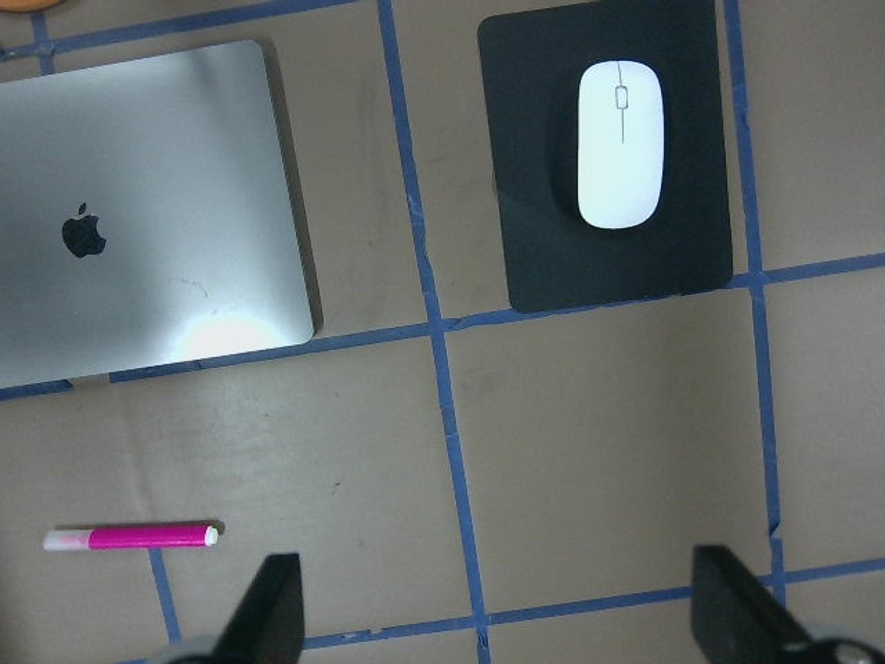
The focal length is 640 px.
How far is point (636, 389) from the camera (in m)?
0.484
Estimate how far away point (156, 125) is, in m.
0.451
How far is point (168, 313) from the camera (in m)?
0.471
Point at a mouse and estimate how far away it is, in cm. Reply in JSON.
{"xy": [618, 90], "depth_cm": 43.3}
